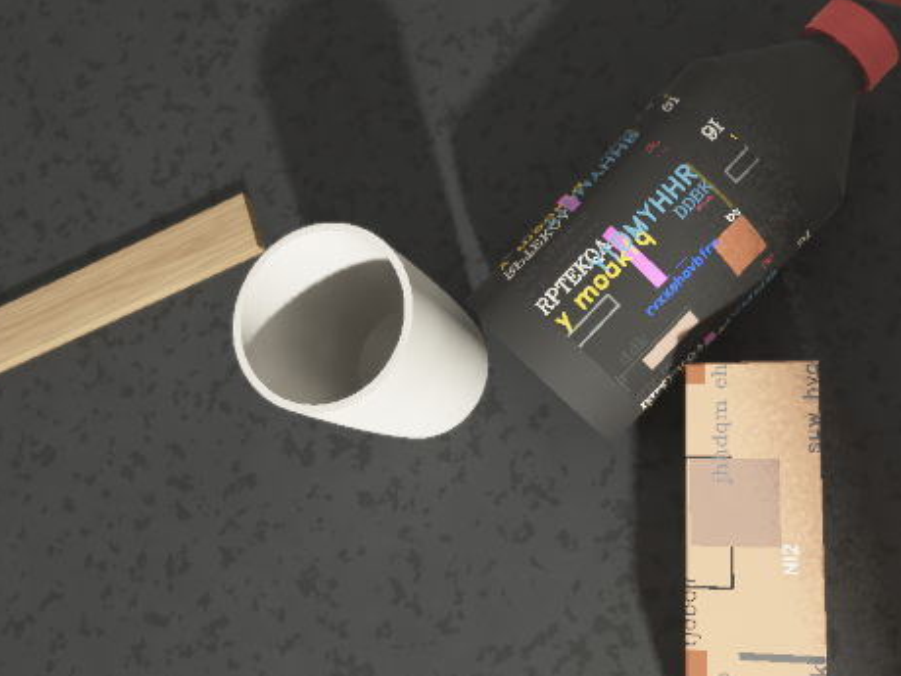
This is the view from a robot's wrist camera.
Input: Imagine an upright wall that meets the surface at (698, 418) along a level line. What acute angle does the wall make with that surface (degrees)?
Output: 89°.
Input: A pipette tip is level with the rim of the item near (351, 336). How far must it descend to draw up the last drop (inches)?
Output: 3.2 inches.
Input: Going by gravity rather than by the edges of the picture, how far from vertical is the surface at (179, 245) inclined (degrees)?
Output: 90°.
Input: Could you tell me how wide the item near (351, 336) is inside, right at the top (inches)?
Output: 2.2 inches.
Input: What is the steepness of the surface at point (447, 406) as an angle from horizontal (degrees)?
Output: 87°.
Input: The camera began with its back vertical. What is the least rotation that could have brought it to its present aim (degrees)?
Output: 67°.
